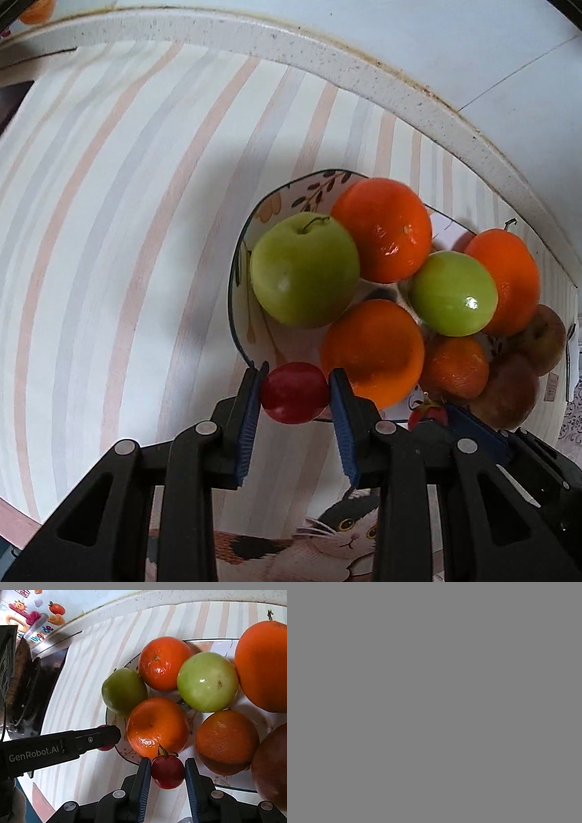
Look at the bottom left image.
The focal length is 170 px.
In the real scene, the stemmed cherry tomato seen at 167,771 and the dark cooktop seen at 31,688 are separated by forty-seven centimetres, point to point.
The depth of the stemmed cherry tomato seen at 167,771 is eleven centimetres.
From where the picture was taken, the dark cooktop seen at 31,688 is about forty-one centimetres away.
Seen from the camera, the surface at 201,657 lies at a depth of thirteen centimetres.
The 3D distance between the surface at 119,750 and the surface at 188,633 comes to nineteen centimetres.
